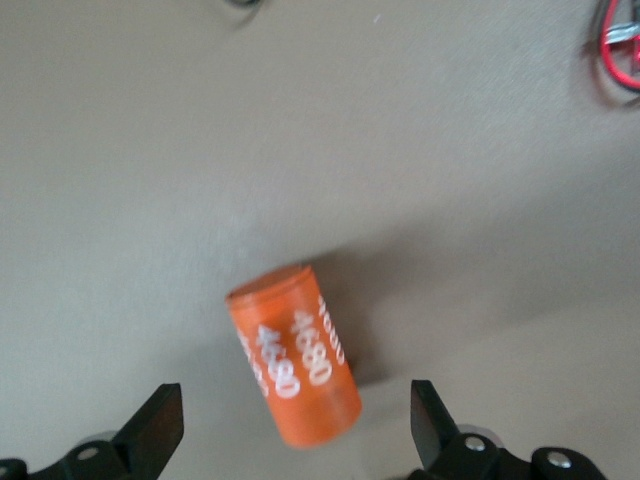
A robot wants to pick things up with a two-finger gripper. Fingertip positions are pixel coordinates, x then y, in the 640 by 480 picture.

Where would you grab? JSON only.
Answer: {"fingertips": [[233, 362], [385, 321]]}

